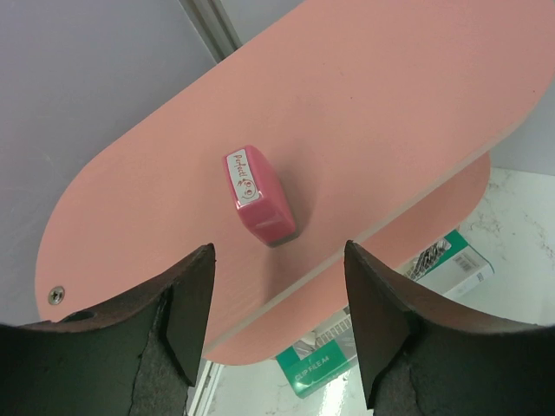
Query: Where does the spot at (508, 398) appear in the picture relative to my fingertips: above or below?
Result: Below
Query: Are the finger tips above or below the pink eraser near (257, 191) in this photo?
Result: Below
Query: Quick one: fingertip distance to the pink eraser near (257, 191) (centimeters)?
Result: About 3.0 centimeters
